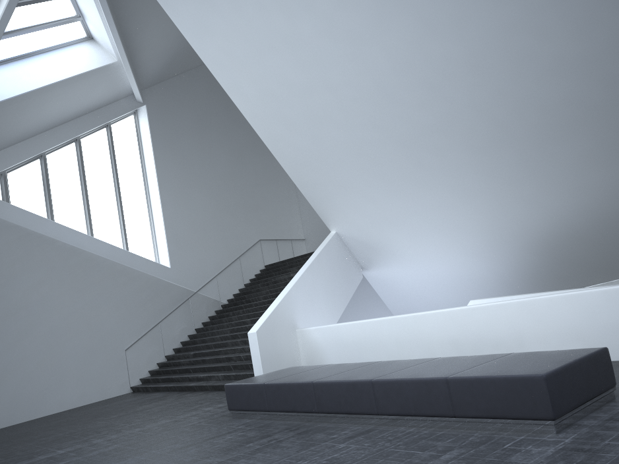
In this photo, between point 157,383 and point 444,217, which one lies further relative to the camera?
point 157,383

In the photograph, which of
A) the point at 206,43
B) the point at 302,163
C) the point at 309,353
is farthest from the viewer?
the point at 302,163

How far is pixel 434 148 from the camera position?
39.7 ft

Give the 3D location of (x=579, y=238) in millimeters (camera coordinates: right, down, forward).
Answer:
(5707, 146, 12319)

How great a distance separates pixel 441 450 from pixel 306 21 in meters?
7.94

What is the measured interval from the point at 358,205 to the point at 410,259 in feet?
8.55

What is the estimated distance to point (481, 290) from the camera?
54.8 ft

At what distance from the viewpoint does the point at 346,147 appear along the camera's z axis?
1372cm

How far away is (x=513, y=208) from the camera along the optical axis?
41.1ft

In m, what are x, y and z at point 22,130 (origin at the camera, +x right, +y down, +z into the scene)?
(-7.83, -2.78, 16.04)

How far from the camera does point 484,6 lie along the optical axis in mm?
8610

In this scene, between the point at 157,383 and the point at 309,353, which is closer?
the point at 309,353

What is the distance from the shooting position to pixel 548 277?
14.3 meters

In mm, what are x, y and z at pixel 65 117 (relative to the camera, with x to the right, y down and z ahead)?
(-7280, -3419, 17541)

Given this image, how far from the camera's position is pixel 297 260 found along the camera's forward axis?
2211cm

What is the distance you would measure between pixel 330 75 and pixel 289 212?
1522 cm

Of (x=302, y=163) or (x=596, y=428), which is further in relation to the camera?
(x=302, y=163)

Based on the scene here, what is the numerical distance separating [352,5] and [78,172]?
39.2ft

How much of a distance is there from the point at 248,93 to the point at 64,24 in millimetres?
6091

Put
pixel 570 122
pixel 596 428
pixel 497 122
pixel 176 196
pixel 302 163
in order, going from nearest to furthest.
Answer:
pixel 596 428 < pixel 570 122 < pixel 497 122 < pixel 302 163 < pixel 176 196

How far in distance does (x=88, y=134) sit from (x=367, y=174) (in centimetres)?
1001

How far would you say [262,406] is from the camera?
9014mm

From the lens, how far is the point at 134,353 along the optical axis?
1801cm
